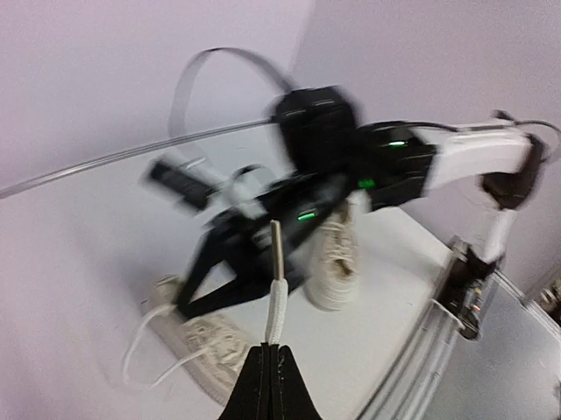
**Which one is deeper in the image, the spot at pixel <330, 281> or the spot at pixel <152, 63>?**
spot at pixel <152, 63>

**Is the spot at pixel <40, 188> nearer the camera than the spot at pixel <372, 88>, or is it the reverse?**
spot at pixel <40, 188>

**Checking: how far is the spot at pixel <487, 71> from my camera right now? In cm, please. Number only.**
56.2

